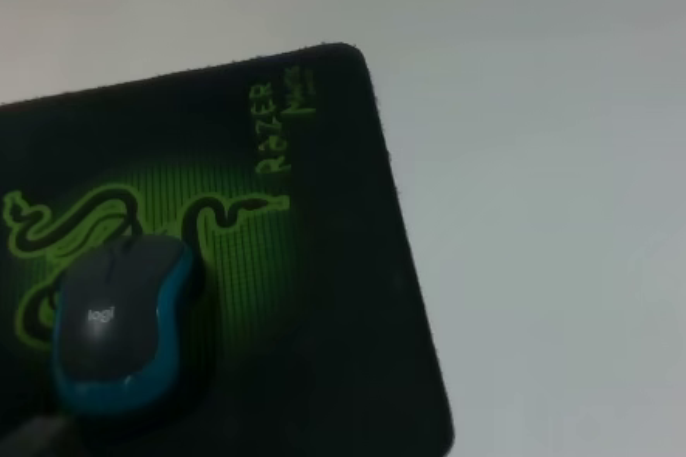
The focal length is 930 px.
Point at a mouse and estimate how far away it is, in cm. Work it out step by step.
Location: (121, 327)
Edges: (56, 315), (179, 333)
Apparent size = sqrt((179 - 56)^2 + (333 - 315)^2) = 124 px
Physical size: about 5.3 cm
Depth = focal length * physical size / apparent size = 930 * 5.3 / 124 = 39.8 cm
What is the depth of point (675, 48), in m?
0.517
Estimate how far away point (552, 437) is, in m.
0.384
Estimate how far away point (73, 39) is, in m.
0.574
